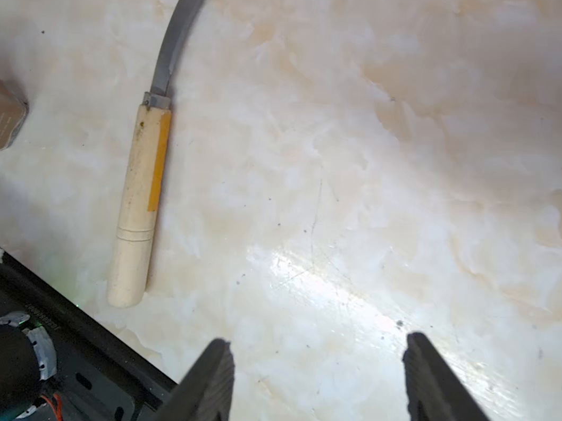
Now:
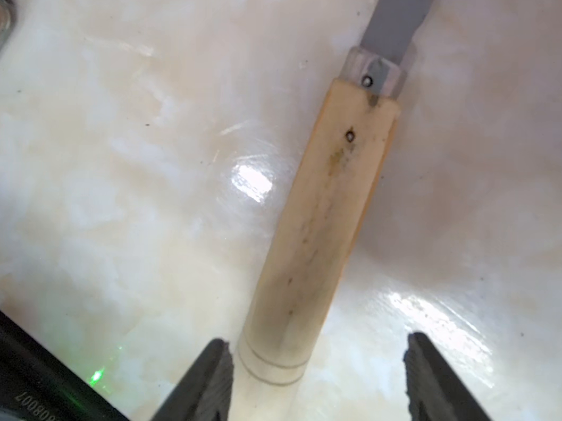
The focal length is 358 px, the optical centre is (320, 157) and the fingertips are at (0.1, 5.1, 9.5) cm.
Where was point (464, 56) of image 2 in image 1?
[194, 87]
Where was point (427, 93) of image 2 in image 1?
[186, 105]
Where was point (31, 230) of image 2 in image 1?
[34, 212]
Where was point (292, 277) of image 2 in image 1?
[128, 186]
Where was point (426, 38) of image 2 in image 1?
[181, 83]
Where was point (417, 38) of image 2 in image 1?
[175, 83]
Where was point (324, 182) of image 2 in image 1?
[136, 144]
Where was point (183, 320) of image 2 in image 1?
[104, 241]
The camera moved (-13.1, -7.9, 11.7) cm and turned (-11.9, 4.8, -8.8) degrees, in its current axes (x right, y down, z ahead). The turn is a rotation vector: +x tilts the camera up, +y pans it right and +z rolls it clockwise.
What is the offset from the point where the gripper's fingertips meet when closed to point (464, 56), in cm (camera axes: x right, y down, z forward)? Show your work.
In image 1: (194, 87)
Lens distortion: small
With the camera's turn undone = (194, 87) rotated by (11.9, -4.8, 8.8) degrees = (168, -22)
Disparity in x = 168 - 464 = -296 px
Pixels from centre = 168 - 320 = -152 px
Depth = (focal length * move right - pixels from centre * move ahead) / disparity = (358 * (-13.1) - (-152) * 11.7) / (-296) = (-4689.8 - (-1778.4)) / (-296) = -2911.4 / (-296) = 9.8 cm
Right of the camera ~ 4.0 cm
Down from the camera ~ -2.6 cm
From the fingertips = (right, down, depth) - fingertips = (4.0, -2.6, 9.8) - (0.1, 5.1, 9.5) = (3.9, -7.7, 0.3) cm
Between the fingers? no
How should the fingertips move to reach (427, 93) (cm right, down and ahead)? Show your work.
In image 1: (186, 105)
Lens distortion: small
With the camera's turn undone = (186, 105) rotated by (11.9, -4.8, 8.8) degrees = (158, -3)
Disparity in x = 158 - 427 = -269 px
Pixels from centre = 158 - 320 = -162 px
Depth = (focal length * move right - pixels from centre * move ahead) / disparity = (358 * (-13.1) - (-162) * 11.7) / (-269) = (-4689.8 - (-1895.4)) / (-269) = -2794.4 / (-269) = 10.4 cm
Right of the camera ~ 3.1 cm
Down from the camera ~ -1.7 cm
From the fingertips = (right, down, depth) - fingertips = (3.1, -1.7, 10.4) - (0.1, 5.1, 9.5) = (3.0, -6.8, 0.9) cm
Between the fingers? no
